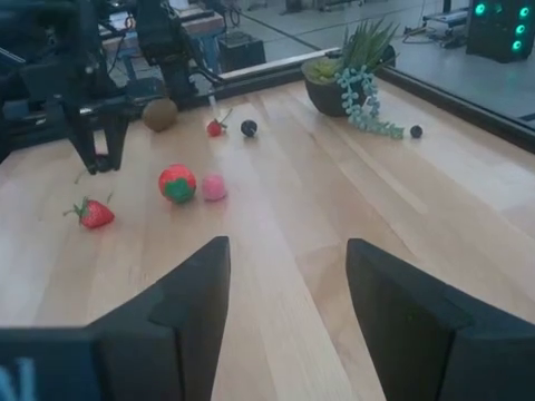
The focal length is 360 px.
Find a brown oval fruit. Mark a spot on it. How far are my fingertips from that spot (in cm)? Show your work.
Where the fingertips would meet: pixel (292, 260), depth ≈ 10.9 cm
Brown oval fruit: pixel (161, 109), depth ≈ 61.1 cm
Forward = object depth - fingertip depth = 61.1 - 10.9 = 50.2 cm
Right of the fingertips ≈ -17.2 cm
Down from the fingertips ≈ -16.9 cm
Total distance = sqrt(forward^2 + right^2 + down^2) = sqrt(50.2^2 + (-17.2)^2 + (-16.9)^2) = 55.7 cm
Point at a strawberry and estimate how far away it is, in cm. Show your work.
Location: (96, 216)
Opposite edges: (83, 225), (98, 203)
Size in pixels = sqrt((98 - 83)^2 + (225 - 203)^2) = 27 px
Actual size ≈ 3.1 cm
Distance = focal length * actual size / size in pixels = 360 * 3.1 / 27 = 41.3 cm
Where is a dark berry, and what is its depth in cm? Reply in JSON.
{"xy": [250, 127], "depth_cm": 53.3}
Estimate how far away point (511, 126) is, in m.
0.411
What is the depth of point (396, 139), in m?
0.452
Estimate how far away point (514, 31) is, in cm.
258.2
